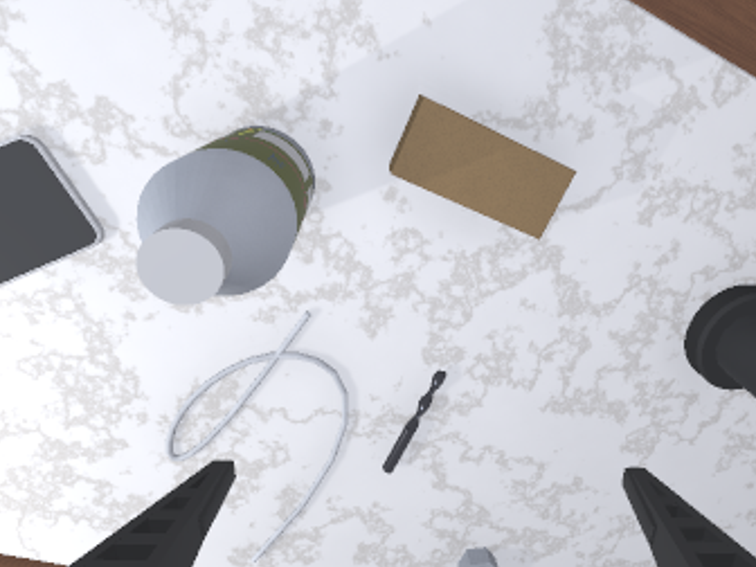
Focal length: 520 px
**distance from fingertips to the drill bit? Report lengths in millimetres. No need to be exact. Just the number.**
316

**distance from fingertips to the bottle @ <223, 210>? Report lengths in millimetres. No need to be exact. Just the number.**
145

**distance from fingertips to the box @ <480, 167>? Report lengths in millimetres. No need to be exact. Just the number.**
240

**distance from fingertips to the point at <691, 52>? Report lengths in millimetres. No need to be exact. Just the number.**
348

